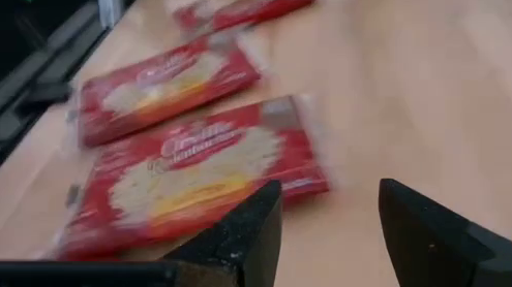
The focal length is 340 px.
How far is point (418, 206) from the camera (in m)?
0.08
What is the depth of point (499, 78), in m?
0.25
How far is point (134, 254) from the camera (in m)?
0.20
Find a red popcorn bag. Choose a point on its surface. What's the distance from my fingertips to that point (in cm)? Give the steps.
Where the fingertips would meet: pixel (330, 191), depth ≈ 10.9 cm
Red popcorn bag: pixel (156, 88), depth ≈ 31.0 cm
Forward = object depth - fingertip depth = 31.0 - 10.9 = 20.1 cm
Right of the fingertips ≈ -14.2 cm
Down from the fingertips ≈ -6.2 cm
Total distance = sqrt(forward^2 + right^2 + down^2) = sqrt(20.1^2 + (-14.2)^2 + (-6.2)^2) = 25.4 cm
